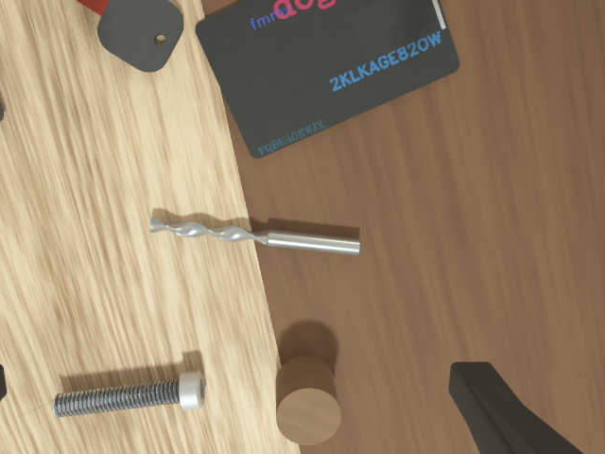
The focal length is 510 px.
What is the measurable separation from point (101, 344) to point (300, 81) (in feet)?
0.446

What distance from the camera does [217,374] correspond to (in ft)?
0.715

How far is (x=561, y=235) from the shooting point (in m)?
0.213

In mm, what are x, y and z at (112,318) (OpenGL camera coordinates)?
(-80, -38, -209)

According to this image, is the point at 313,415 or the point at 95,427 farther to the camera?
the point at 95,427

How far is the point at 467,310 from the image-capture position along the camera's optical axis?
21.9cm

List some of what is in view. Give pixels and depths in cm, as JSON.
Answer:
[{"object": "key", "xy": [138, 30], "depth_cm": 17.9}, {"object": "card", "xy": [320, 61], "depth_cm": 18.8}, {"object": "bolt", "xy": [133, 396], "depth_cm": 20.5}, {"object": "cylinder", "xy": [306, 401], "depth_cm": 19.6}]

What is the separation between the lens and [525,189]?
0.207m

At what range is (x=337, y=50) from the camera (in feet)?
0.615

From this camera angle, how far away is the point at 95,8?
0.177m

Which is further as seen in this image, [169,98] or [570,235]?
[570,235]

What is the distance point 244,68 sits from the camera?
0.187m

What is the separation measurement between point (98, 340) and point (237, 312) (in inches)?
2.37

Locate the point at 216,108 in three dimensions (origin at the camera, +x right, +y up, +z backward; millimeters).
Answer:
(-33, 45, -191)

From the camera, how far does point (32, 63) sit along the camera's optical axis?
183 millimetres

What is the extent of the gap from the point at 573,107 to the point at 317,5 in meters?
0.107

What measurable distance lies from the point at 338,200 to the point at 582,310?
0.117 m
